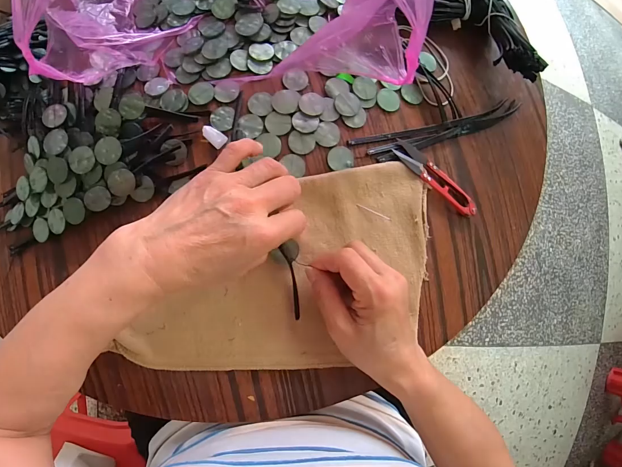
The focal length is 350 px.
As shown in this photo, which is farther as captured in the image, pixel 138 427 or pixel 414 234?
pixel 138 427

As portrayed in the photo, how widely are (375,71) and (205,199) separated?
188mm

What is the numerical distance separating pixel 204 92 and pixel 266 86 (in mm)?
60

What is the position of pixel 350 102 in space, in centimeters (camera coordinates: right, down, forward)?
(4.2, -12.6, 32.5)

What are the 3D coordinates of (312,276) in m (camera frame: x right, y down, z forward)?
(0.001, 0.035, 0.282)

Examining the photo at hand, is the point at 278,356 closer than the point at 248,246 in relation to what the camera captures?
No

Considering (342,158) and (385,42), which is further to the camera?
(342,158)

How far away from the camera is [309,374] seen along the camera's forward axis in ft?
1.000

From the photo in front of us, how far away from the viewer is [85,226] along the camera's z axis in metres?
0.291

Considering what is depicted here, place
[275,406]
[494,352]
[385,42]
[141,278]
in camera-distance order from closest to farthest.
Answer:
[141,278] < [385,42] < [275,406] < [494,352]

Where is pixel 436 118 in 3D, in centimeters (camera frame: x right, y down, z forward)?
(13.6, -12.0, 34.0)

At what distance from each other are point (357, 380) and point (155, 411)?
19.9cm

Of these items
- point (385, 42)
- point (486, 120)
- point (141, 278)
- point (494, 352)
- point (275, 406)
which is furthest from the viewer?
point (494, 352)

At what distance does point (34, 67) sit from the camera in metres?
0.211

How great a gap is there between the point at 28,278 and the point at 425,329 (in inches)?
16.29

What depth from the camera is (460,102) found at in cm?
34.7

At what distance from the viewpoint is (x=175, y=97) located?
1.000 ft

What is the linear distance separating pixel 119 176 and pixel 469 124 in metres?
0.353

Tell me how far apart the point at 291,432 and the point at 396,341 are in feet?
0.399

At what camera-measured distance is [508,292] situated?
107.1 centimetres

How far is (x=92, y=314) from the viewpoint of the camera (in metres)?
0.185

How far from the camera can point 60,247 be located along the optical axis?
0.285 m

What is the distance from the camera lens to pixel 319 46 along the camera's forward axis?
0.281 meters
